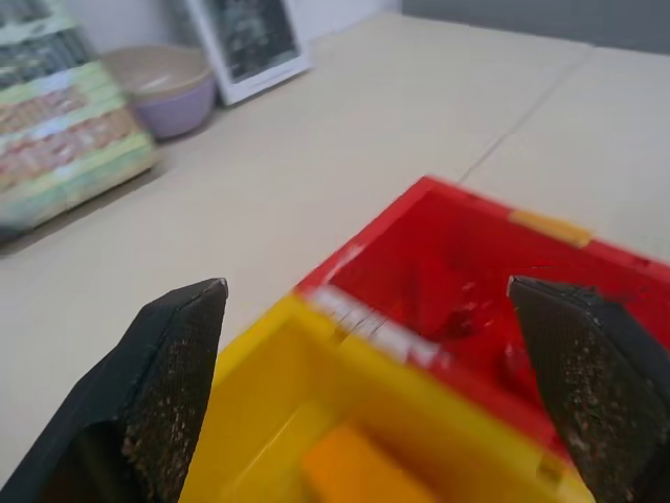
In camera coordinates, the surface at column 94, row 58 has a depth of 375 millimeters.
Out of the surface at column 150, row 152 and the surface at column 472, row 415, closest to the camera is the surface at column 472, row 415.
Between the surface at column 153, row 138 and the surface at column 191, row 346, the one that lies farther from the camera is the surface at column 153, row 138.
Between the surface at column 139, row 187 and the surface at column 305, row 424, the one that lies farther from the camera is the surface at column 139, row 187.
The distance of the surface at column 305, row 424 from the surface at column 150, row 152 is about 314 millimeters.
